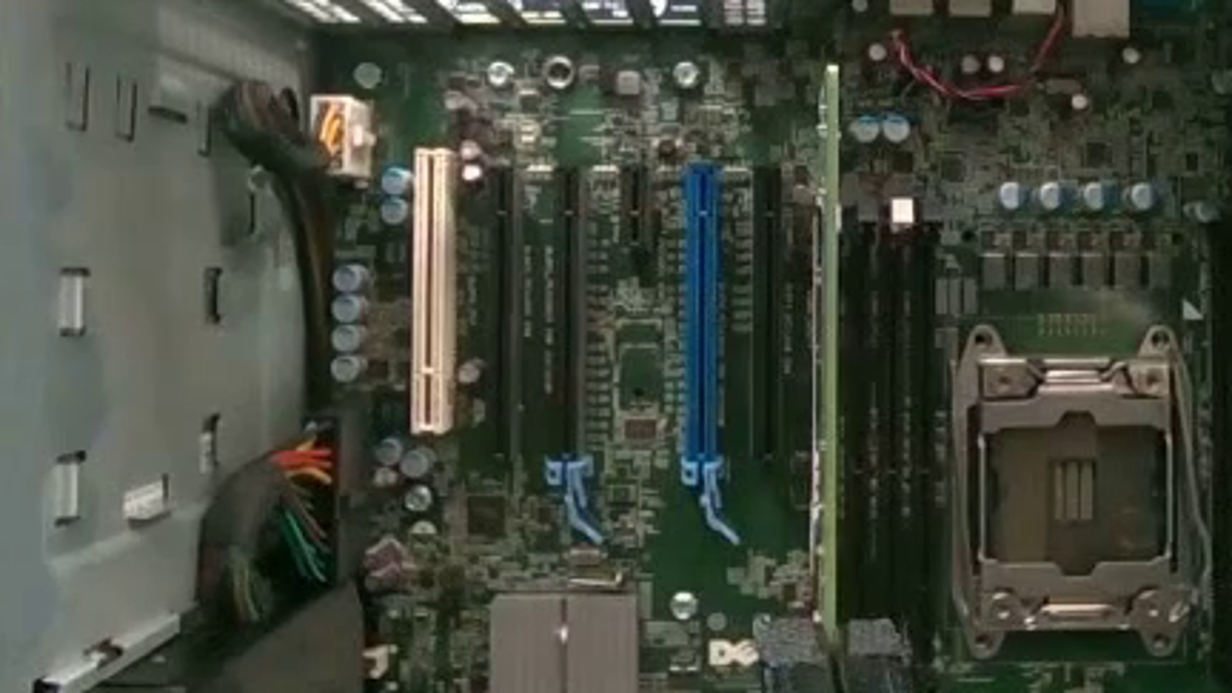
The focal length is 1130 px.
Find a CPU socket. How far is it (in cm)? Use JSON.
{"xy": [1065, 534], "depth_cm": 34.9}
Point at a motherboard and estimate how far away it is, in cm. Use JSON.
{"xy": [734, 335], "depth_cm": 35.2}
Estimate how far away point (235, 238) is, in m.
0.304
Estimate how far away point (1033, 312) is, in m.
0.353
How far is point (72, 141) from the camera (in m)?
0.232
